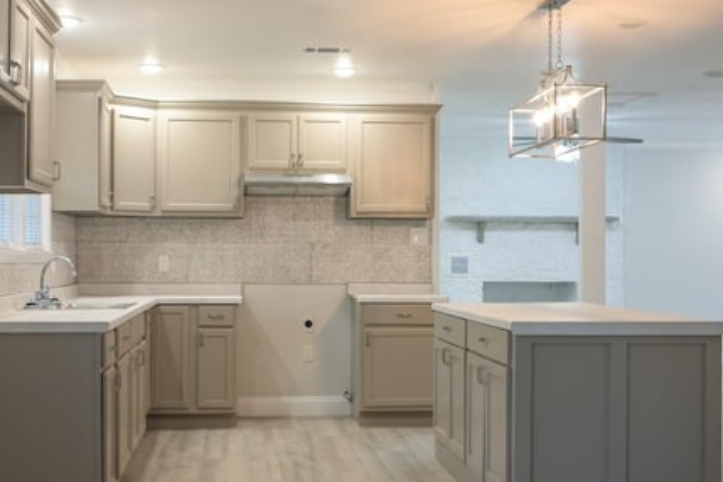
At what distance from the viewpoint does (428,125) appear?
6245 millimetres

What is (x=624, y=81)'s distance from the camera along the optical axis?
631 centimetres

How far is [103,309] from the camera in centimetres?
448

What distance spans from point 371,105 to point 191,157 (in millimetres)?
1320

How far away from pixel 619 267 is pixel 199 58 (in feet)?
18.2

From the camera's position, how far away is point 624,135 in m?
8.70

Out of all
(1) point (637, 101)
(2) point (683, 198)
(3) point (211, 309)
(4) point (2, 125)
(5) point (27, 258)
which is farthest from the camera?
(2) point (683, 198)

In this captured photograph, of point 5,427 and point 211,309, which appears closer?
point 5,427

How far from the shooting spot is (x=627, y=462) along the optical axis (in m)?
3.50

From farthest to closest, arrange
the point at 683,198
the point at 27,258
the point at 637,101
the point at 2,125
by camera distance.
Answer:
the point at 683,198 > the point at 637,101 > the point at 27,258 > the point at 2,125

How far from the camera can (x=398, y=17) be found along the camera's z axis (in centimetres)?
459

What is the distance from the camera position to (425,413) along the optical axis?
588cm

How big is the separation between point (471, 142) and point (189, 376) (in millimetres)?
4745

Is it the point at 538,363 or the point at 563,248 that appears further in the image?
the point at 563,248

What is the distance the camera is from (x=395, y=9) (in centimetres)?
444

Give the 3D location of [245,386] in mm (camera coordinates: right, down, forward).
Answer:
(-838, 1050, 6215)

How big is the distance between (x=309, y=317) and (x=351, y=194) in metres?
0.95

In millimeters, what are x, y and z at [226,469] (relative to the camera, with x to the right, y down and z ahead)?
(-727, 1231, 4647)

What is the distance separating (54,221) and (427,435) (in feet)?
9.01

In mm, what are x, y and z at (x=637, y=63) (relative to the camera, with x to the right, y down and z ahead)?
(1782, -1148, 5706)

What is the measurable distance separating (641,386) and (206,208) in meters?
3.44

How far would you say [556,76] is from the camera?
13.6 feet

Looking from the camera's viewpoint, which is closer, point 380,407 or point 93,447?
point 93,447
